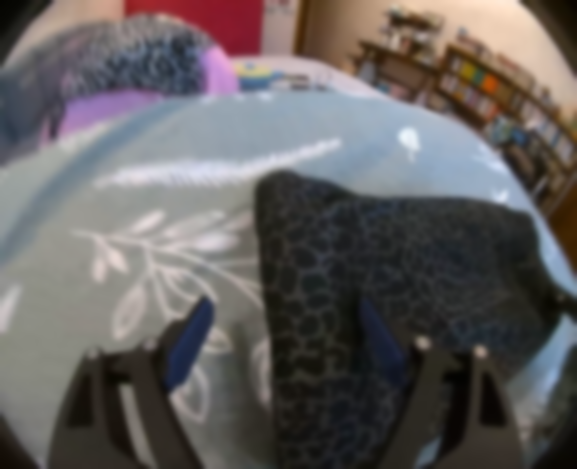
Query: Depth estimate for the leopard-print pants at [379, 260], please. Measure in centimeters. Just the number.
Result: 15.1
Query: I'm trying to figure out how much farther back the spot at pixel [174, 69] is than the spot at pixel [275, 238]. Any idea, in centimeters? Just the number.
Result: 29.6
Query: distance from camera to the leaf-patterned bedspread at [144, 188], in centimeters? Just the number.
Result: 19.4
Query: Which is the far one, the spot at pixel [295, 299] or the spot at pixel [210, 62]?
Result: spot at pixel [210, 62]
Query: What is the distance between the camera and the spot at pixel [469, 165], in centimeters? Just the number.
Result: 30.5
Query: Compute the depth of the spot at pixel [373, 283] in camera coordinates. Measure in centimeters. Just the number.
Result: 14.2
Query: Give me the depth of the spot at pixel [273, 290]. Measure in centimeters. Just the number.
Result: 12.7
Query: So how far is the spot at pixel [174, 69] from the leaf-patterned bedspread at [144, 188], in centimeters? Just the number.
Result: 52.7
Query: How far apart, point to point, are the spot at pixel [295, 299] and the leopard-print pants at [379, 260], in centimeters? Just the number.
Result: 7.2
